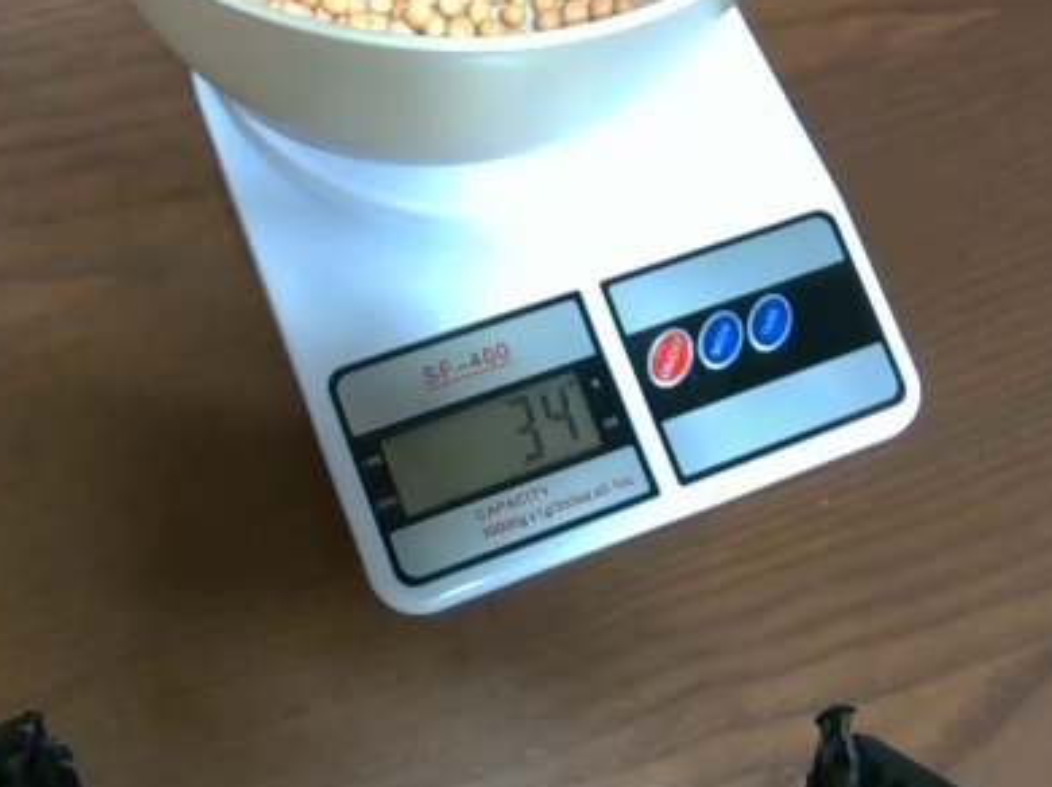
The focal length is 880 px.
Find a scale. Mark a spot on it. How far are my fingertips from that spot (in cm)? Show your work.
Where the fingertips would meet: pixel (438, 783), depth ~ 9.5 cm
Scale: pixel (592, 338), depth ~ 22.1 cm
Forward = object depth - fingertip depth = 22.1 - 9.5 = 12.6 cm
Right of the fingertips ~ 3.7 cm
Down from the fingertips ~ -6.8 cm
Straight-line distance = sqrt(forward**2 + right**2 + down**2) = sqrt(12.6**2 + 3.7**2 + (-6.8)**2) = 14.8 cm
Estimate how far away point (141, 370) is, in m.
0.23
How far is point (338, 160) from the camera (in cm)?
21.4
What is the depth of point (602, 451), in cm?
21.8
